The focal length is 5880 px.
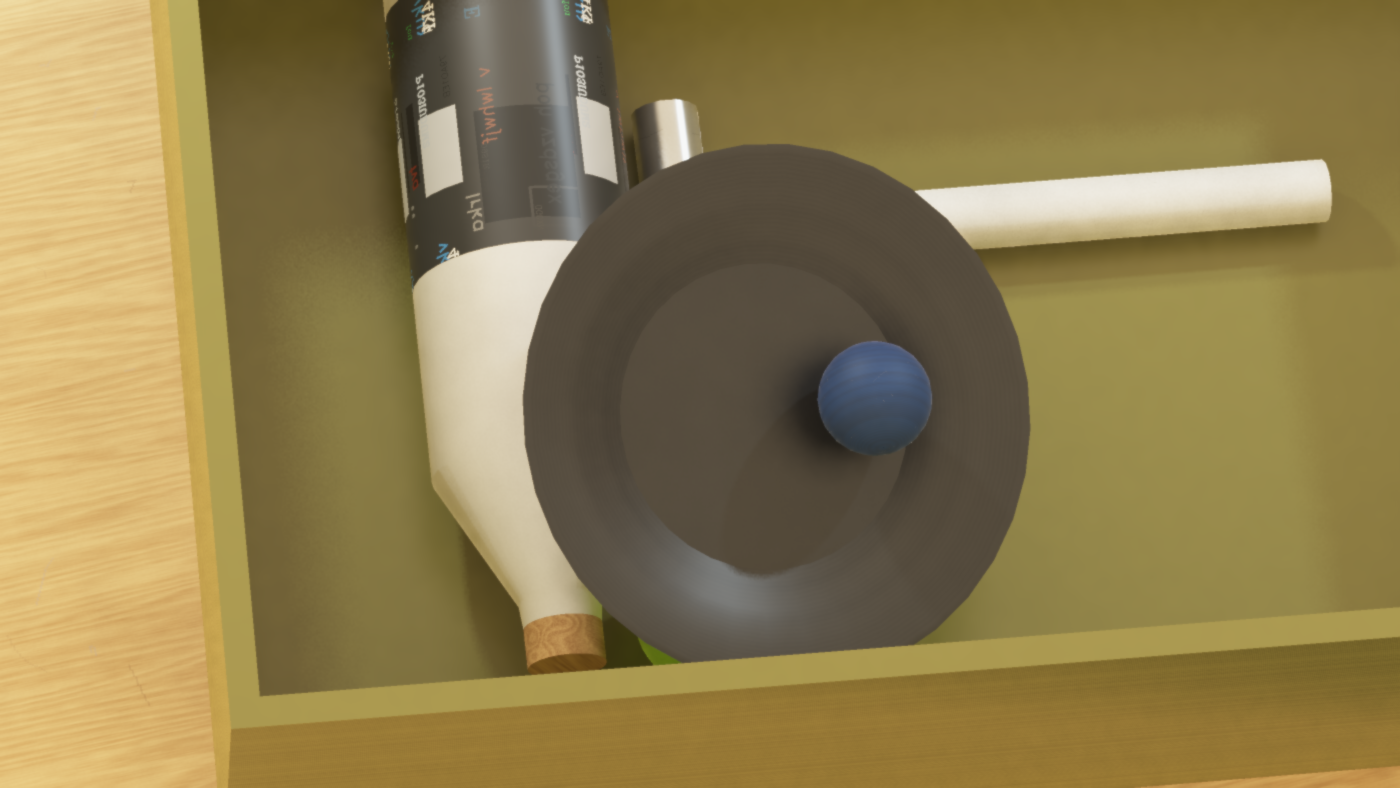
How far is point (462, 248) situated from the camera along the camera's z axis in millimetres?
2245

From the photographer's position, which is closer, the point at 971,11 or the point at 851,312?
the point at 851,312

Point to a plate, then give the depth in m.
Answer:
(731, 427), 2.205 m

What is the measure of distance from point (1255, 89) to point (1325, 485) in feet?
0.562

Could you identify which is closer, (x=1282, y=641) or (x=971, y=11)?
(x=1282, y=641)

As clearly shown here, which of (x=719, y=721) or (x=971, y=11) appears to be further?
(x=971, y=11)

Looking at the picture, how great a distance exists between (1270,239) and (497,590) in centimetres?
34.7

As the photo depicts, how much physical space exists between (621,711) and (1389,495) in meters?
0.379

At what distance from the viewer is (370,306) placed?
2319mm

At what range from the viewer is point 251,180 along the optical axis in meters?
2.333

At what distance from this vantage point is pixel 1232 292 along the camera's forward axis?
235.4cm

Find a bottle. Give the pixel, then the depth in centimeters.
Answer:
(493, 256), 223.9 centimeters

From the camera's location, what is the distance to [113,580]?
2272mm

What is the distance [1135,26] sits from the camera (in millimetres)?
2392

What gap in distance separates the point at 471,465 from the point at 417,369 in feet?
0.323

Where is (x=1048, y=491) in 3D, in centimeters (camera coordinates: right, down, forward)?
(13.7, 3.8, 231.7)

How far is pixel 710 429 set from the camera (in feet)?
7.226

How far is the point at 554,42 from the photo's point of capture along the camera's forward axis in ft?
7.458

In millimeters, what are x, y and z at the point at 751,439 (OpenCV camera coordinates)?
(19, 17, 2208)
